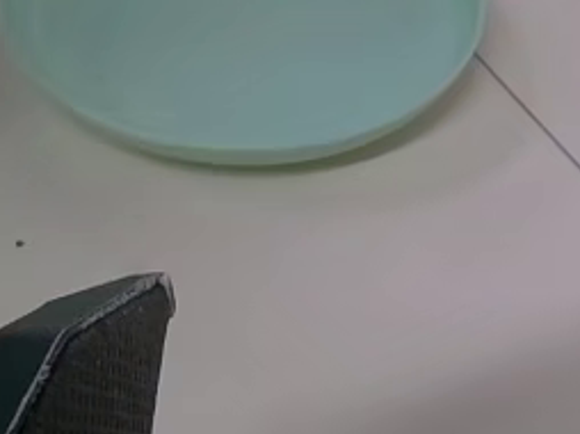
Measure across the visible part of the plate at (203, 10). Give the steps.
True span ≈ 19.3 cm
Edge pixels: (1, 10), (482, 10)
Apparent span = 482 - 1 = 481 px
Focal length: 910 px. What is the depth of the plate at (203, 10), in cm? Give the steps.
Distance = focal length × true span / apparent span = 910 × 19.3 / 481 = 36.5 cm
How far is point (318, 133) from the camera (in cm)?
33.6
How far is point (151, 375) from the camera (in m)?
0.10
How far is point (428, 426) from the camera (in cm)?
26.8
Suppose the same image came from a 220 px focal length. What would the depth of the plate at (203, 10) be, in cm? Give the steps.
Distance = focal length × true span / apparent span = 220 × 19.3 / 481 = 8.8 cm
